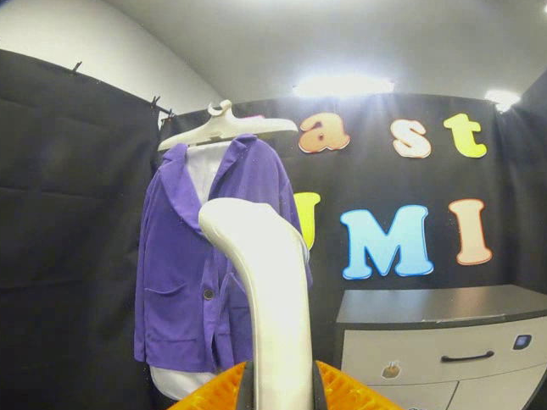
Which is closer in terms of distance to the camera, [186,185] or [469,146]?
[186,185]

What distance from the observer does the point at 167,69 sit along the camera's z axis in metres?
2.155

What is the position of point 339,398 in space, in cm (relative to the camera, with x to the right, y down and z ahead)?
(2.7, 8.8, 8.3)

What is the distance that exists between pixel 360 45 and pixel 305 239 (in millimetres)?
2301

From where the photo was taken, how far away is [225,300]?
0.492m

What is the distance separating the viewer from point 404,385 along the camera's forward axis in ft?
1.224

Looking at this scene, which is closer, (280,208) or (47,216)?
(280,208)

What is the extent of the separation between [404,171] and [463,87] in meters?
2.504

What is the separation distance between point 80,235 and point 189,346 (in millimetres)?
730

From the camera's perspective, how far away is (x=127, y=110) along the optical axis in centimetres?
124.4

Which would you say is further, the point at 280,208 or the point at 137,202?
the point at 137,202

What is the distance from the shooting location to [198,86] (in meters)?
2.703

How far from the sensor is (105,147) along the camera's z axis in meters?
1.078

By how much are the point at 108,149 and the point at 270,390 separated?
131.7cm

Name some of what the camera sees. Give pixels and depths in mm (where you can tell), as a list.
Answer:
- cream plastic hanger (225, 126)
- purple button-front jacket (183, 266): 555 mm
- white garment (180, 381): 455 mm
- garment steamer (272, 327): 121 mm
- black cloth wall (19, 250)

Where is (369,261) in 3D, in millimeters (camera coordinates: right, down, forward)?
(360, 235, 976)

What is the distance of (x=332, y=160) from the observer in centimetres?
115.5

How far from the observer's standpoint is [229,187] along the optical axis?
58.6 cm
